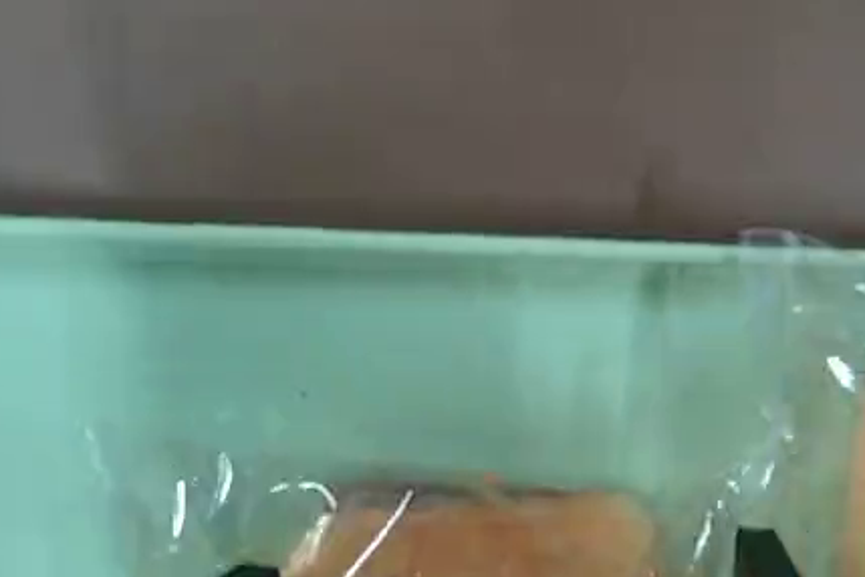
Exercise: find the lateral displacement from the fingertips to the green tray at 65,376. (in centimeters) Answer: 8.8 centimeters to the left or so.
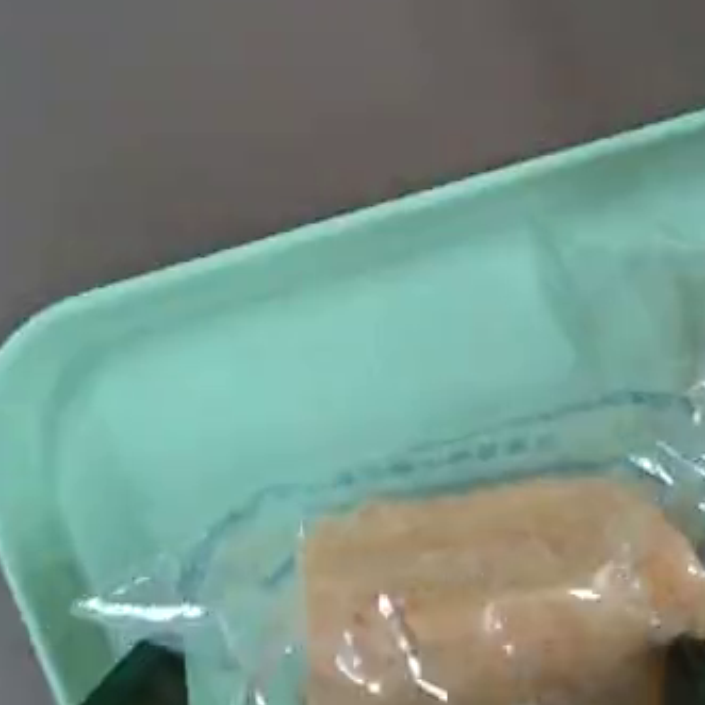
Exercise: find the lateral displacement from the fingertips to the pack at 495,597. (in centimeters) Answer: 1.2 centimeters to the right or so.
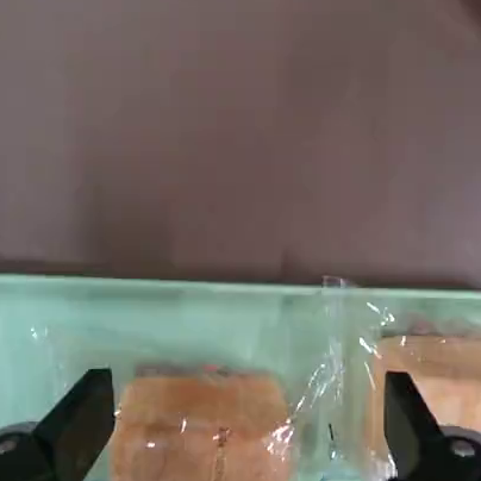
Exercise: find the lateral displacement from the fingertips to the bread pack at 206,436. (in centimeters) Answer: 1.8 centimeters to the left or so.
